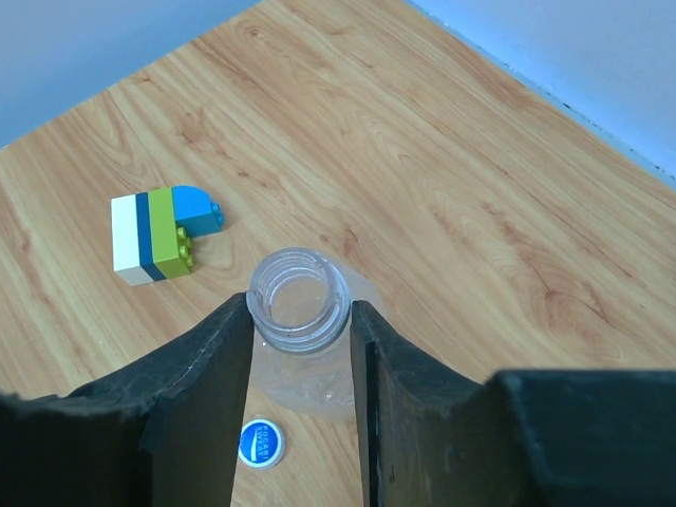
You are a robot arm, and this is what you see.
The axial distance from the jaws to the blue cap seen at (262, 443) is 0.9 cm.
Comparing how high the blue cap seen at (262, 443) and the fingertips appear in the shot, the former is lower.
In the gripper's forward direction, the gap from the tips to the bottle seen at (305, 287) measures 0.6 cm.
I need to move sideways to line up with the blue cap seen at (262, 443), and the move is 3.0 cm left.
